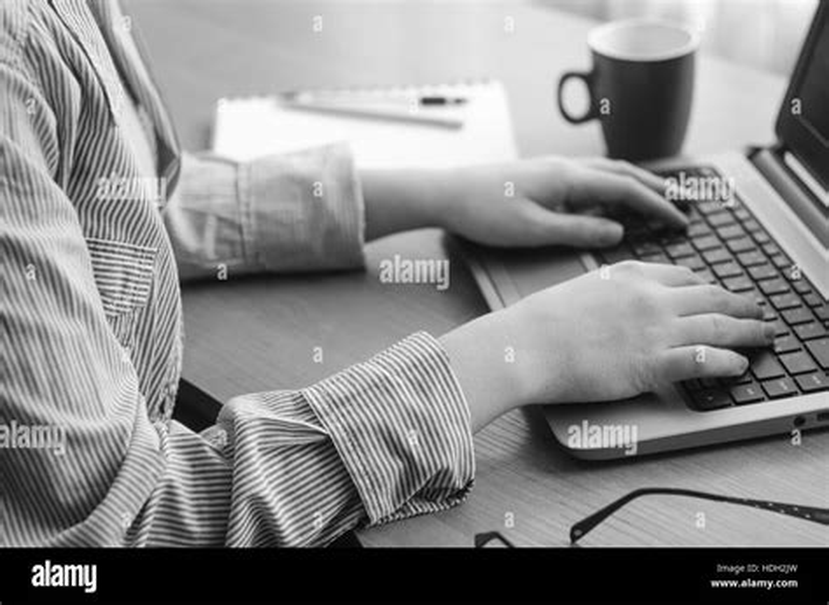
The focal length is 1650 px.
length the spiral notebook please
8.2 in
Would you mind estimating how wide the shirt cuff near (x=401, y=429) is?
3.3 in
Along the viewing direction, how far away is the spiral notebook?
46.0 in
Given the shirt cuff near (x=401, y=429) and the dark coffee mug, return the one closer to the camera.
the shirt cuff
How broad is the dark coffee mug?
3.5 in
Jaw opening for the pen near (x=373, y=112)?
0.4 in
